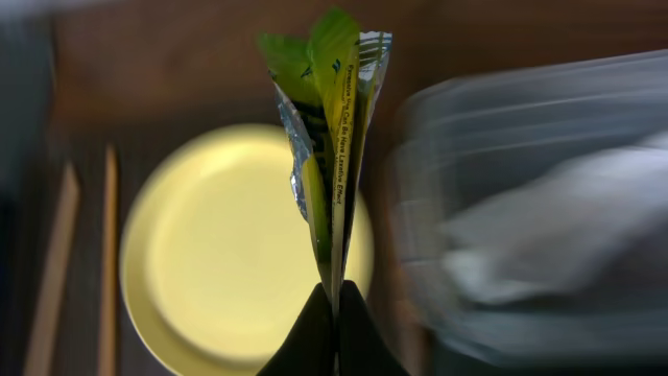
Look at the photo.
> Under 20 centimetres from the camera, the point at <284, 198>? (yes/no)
No
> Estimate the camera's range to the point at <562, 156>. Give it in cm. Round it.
Looks like 26 centimetres.
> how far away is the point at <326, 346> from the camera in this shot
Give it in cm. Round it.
It's 7 centimetres away.
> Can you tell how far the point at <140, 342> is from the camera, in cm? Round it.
Close to 26 centimetres.
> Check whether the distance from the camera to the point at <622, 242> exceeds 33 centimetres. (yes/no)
No
